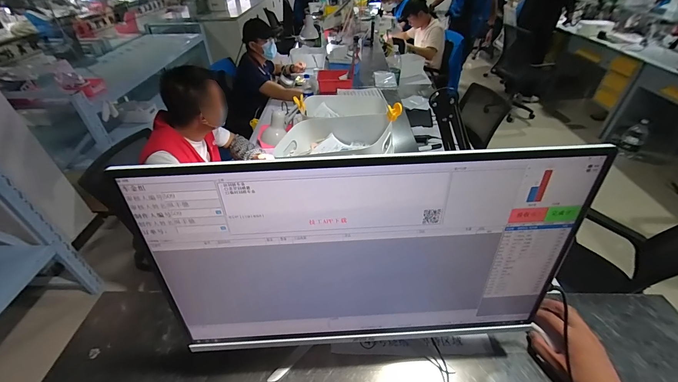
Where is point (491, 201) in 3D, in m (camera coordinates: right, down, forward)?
(0.182, 0.013, 0.357)

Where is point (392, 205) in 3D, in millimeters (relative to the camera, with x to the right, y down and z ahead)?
(64, 17, 358)

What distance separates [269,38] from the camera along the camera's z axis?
1.927 m

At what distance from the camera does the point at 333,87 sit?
144.6 centimetres

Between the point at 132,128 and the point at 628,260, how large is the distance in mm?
3092

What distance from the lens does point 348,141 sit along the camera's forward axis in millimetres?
909

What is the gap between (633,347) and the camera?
523mm

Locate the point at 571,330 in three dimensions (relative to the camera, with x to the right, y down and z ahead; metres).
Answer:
(0.378, 0.226, 0.485)

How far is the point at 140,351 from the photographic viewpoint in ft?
1.790

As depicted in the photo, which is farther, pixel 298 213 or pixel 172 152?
pixel 172 152

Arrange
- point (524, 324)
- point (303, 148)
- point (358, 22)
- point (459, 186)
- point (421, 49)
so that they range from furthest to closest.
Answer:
point (421, 49)
point (358, 22)
point (303, 148)
point (524, 324)
point (459, 186)

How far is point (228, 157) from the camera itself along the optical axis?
1.410 m

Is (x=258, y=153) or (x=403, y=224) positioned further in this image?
(x=258, y=153)

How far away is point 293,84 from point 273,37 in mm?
336

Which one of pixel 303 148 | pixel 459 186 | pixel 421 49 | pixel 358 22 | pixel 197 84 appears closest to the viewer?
pixel 459 186

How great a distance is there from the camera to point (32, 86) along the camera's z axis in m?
1.809

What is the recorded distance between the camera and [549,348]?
0.507m

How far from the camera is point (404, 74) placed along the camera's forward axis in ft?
7.596

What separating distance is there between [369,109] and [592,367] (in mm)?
979

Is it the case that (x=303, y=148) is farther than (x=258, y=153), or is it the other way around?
(x=258, y=153)

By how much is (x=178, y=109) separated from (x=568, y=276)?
1.686m

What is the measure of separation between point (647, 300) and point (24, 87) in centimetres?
286.6

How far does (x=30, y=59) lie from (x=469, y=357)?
9.563ft
